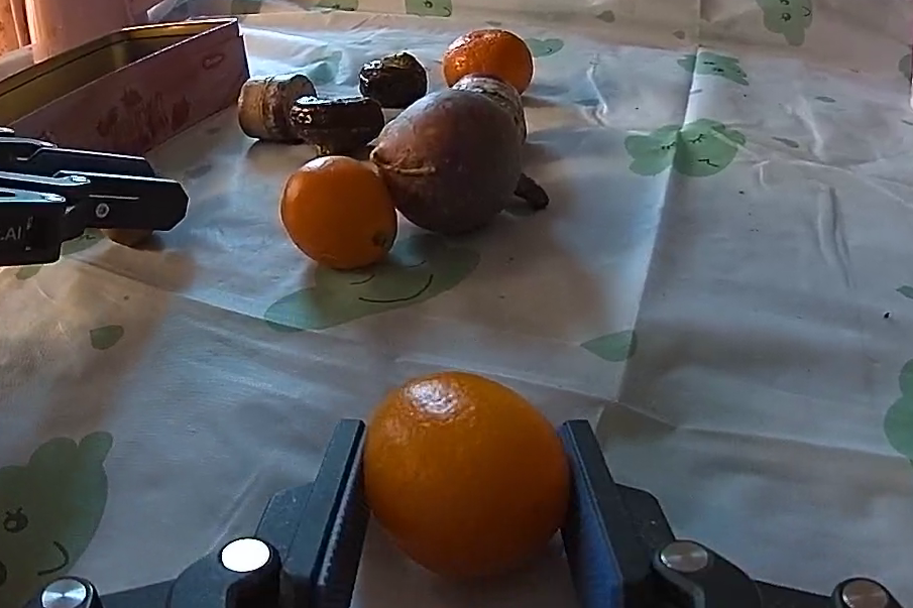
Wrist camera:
### Suppose a depth-based mist overlay is applied to the picture. Which of the big orange @ (492, 52) or the large orange @ (464, 471) would be hidden more by the mist?
the big orange

### In 'the large orange @ (464, 471) is ___ the camera than the big orange @ (492, 52)', which phrase, closer to or farther from, would make the sentence wrong?
farther from

